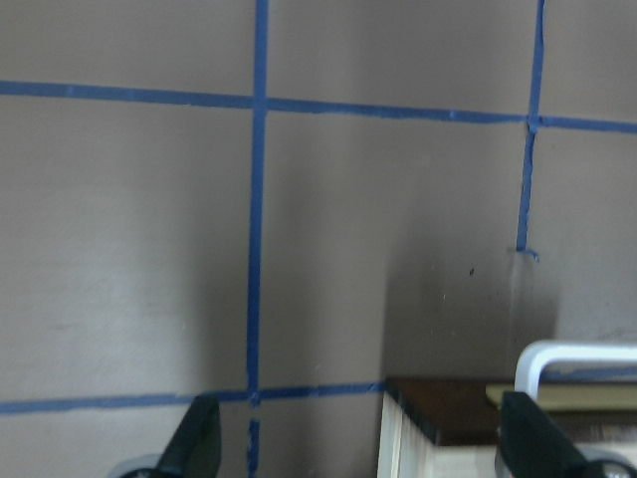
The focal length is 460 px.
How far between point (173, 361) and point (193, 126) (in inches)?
7.49

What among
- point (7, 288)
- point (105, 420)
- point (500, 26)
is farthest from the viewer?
point (500, 26)

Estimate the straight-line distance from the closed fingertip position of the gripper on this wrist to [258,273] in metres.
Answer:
0.235

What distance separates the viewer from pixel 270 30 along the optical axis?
0.365 m

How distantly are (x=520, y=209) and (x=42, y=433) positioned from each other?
1.465 ft

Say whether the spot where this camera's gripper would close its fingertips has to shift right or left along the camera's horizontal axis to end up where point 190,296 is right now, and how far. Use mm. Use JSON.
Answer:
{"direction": "left", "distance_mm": 119}

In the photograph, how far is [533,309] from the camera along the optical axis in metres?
0.437

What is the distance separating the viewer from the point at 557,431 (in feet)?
0.390

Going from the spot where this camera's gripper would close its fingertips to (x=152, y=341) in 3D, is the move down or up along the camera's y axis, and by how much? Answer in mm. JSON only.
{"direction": "down", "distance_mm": 24}

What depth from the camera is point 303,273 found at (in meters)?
0.391

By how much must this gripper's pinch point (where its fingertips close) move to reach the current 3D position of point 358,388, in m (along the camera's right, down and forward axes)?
(0.021, 0.074, 0.251)

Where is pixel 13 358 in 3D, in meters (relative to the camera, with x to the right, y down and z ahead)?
(-0.237, 0.091, 0.355)

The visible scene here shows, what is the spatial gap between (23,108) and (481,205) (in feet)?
1.237

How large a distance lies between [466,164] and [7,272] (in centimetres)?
38.2

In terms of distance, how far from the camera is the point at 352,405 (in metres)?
0.413

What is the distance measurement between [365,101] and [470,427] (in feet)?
0.863

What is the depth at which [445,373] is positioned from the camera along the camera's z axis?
1.400 ft

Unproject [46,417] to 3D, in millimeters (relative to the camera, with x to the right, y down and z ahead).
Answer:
(-217, 140, 363)

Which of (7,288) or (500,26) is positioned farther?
(500,26)

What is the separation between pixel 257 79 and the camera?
0.367m

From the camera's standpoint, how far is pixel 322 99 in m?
0.379

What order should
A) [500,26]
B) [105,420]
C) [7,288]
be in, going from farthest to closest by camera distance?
[500,26] > [105,420] > [7,288]

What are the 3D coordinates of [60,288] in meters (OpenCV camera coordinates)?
(-0.201, 0.037, 0.356)

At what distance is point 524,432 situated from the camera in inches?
5.05

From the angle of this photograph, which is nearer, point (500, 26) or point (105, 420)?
point (105, 420)

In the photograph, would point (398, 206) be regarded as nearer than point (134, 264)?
No

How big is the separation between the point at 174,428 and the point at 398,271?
0.231 m
